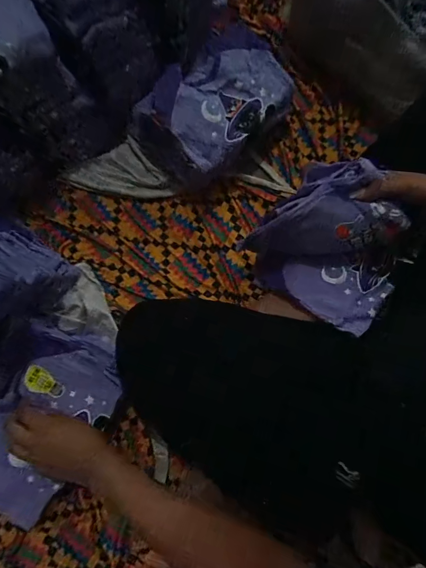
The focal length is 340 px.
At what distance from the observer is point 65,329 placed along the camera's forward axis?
0.521m

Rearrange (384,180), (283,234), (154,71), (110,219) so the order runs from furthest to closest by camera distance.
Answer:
(110,219), (154,71), (283,234), (384,180)

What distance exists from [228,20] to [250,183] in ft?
0.835

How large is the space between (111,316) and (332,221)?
36.0cm

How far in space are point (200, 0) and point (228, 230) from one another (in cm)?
33.3

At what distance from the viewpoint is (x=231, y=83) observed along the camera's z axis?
1.670 ft

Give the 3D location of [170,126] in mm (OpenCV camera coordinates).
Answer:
(-57, -220, 477)

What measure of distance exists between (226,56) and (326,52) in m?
0.188

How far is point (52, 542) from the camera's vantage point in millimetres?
495

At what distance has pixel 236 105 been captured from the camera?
0.514 m

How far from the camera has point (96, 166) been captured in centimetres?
59.0

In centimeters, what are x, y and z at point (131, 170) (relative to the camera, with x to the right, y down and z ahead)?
(-13.7, -19.3, 58.2)

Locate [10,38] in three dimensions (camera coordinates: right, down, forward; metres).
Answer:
(-0.238, -0.290, 0.414)

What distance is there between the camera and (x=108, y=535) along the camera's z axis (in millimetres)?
490

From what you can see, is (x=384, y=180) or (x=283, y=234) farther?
(x=283, y=234)

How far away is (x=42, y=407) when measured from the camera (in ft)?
1.559

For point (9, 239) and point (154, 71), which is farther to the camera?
point (154, 71)

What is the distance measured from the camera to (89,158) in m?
0.590

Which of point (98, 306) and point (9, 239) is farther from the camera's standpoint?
point (98, 306)

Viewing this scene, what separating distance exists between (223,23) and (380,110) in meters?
0.299

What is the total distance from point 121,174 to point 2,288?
289 mm

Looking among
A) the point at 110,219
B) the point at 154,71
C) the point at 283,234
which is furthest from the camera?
the point at 110,219

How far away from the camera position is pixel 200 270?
56.2cm
